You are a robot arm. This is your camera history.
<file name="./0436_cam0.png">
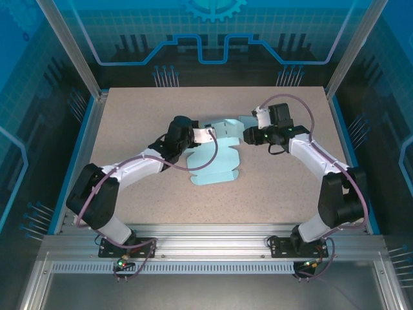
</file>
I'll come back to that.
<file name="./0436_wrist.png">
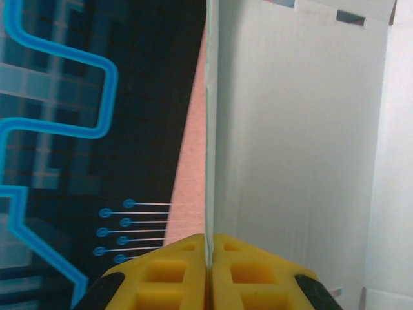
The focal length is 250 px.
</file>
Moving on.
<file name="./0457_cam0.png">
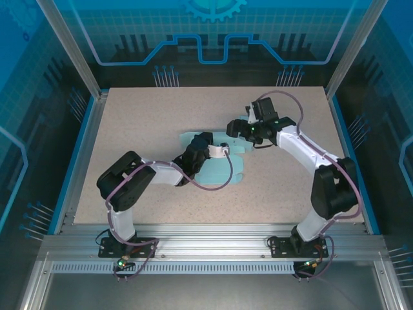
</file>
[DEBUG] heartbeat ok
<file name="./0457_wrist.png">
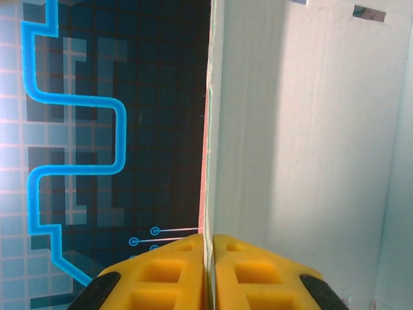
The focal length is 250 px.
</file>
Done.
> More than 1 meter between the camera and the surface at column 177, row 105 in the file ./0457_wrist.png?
nope
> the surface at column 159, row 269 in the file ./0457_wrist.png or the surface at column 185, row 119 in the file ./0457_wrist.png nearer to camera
Should be the surface at column 159, row 269 in the file ./0457_wrist.png.
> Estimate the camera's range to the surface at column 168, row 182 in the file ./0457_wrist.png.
It's roughly 0.471 meters from the lens.
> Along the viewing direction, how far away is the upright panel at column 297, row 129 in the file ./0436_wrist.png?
Looks like 0.146 meters.
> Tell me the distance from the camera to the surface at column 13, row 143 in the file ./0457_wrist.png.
Around 0.392 meters.
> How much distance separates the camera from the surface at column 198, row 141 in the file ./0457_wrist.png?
Somewhere near 0.476 meters.
